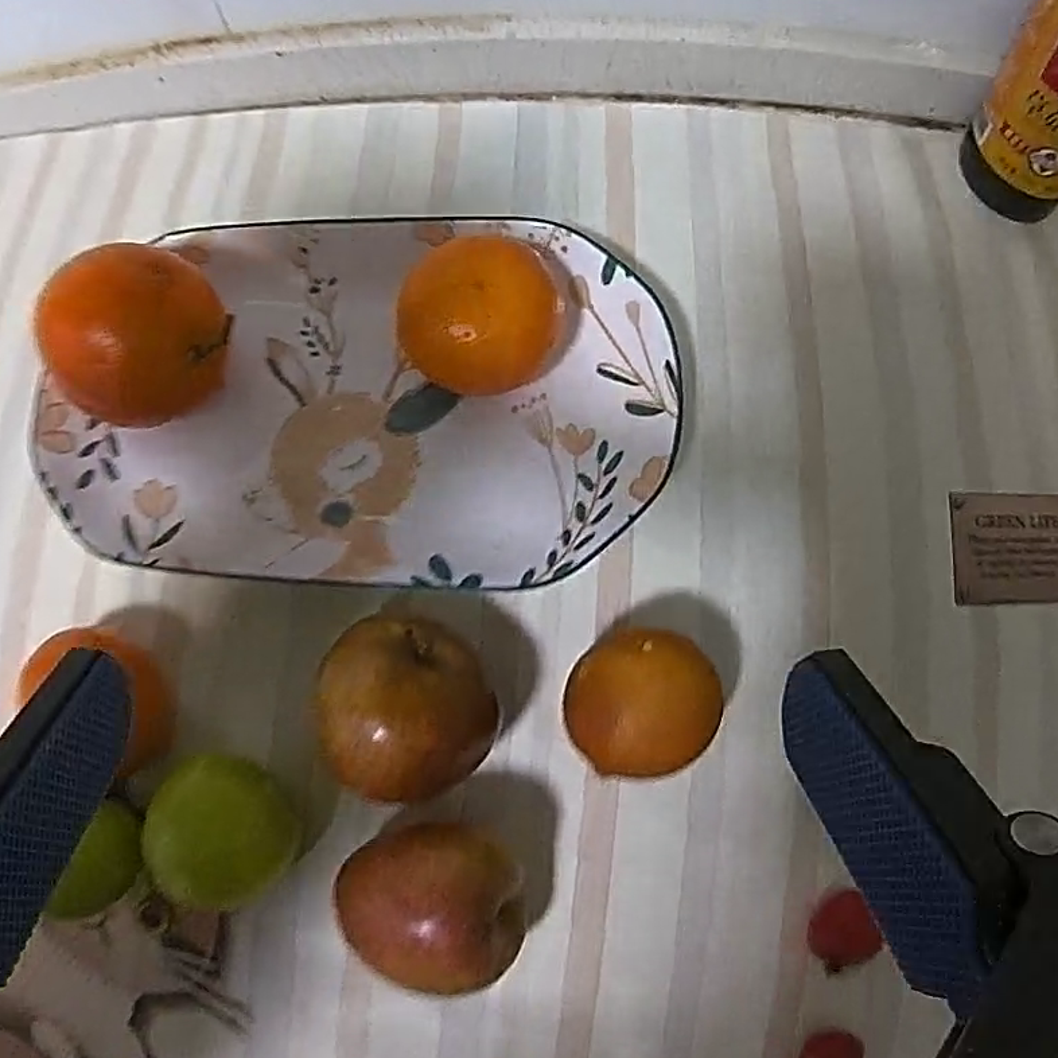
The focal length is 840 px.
**Question:** With pixel columns counted from the left edge, is the centre column minus the large orange at (x=132, y=353)'s column positive or negative?
**Answer:** positive

**Question:** Suppose a coordinate system puts the small card at (x=1016, y=548) at a lower x than the smaller orange at (x=478, y=314). Toward which image side, right or left, does x increase?
**Answer:** left

**Question:** Suppose I flip the picture like a mirror. Where does the small card at (x=1016, y=548) land relative to the smaller orange at (x=478, y=314): right or left?
**Answer:** left

